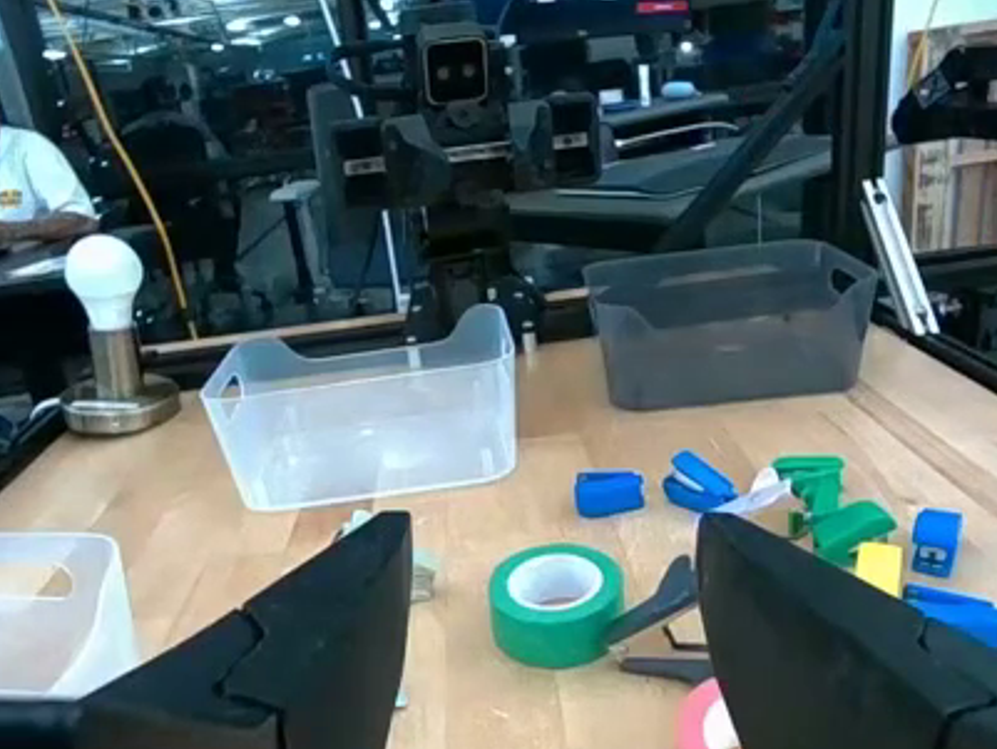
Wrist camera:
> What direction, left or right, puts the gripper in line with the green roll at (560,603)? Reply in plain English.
To grasp the green roll at (560,603), the jaws have to slide right.
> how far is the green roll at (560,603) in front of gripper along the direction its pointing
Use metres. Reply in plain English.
Measured along the approach axis, the fingertips are short of the green roll at (560,603) by 0.222 metres.
